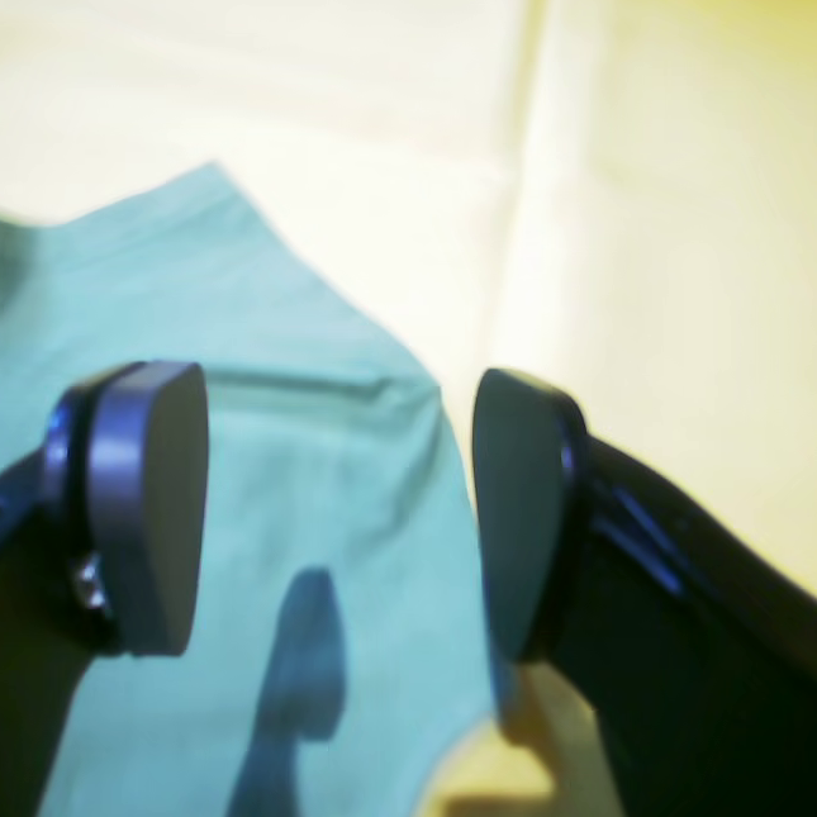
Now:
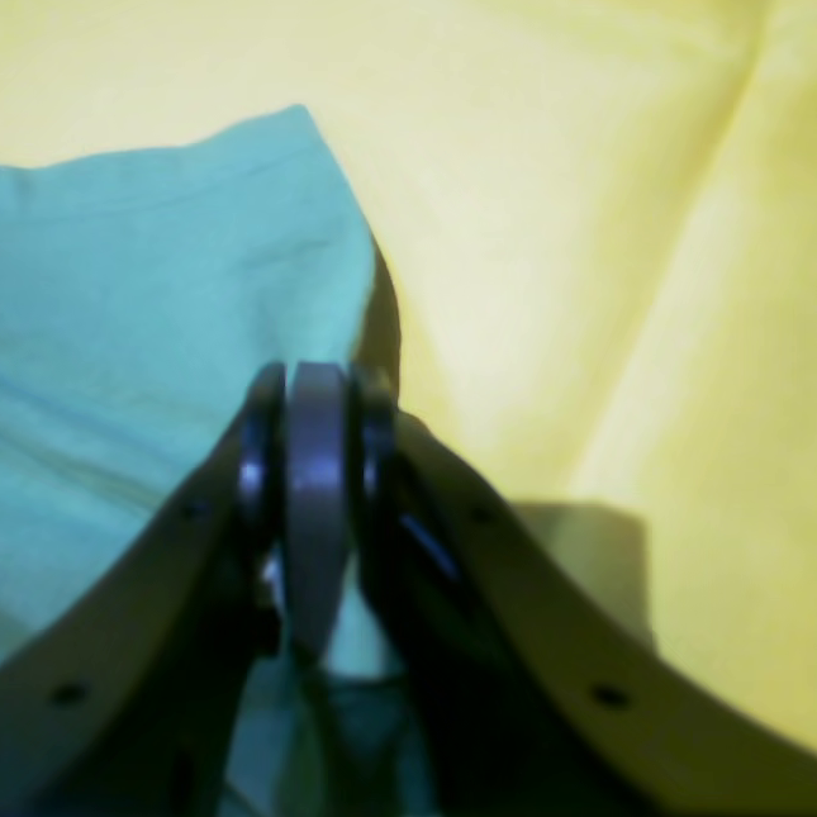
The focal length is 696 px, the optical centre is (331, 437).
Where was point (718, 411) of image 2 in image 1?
[552, 356]
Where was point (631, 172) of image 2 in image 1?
[469, 236]
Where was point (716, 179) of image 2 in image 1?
[517, 236]
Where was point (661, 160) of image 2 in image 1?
[484, 229]
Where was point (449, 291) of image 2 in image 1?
[379, 306]
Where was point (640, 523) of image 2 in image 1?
hidden
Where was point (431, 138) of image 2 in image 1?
[352, 229]
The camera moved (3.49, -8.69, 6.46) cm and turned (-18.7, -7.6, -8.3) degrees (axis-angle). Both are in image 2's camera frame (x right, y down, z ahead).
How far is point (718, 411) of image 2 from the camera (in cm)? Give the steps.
Same point in image 1: (552, 356)
Lens distortion: small
Corrected for the turn = (552, 356) rotated by (18.7, 7.6, 8.3) degrees = (715, 143)
Disparity in y = 143 - 411 = -268 px
Pixels from centre = 143 - 437 = -294 px
Depth = (focal length * move down - pixels from centre * move ahead) / disparity = (696 * (-8.69) - (-294) * 6.46) / (-268) = (-6048.24 - (-1899.24)) / (-268) = -4149 / (-268) = 15.5 cm
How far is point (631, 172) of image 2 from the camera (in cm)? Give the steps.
Same point in image 1: (469, 236)
Lens distortion: small
Corrected for the turn = (469, 236) rotated by (18.7, 7.6, 8.3) degrees = (654, -26)
Disparity in y = -26 - 172 = -198 px
Pixels from centre = -26 - 437 = -463 px
Depth = (focal length * move down - pixels from centre * move ahead) / disparity = (696 * (-8.69) - (-463) * 6.46) / (-198) = (-6048.24 - (-2990.98)) / (-198) = -3057.26 / (-198) = 15.4 cm
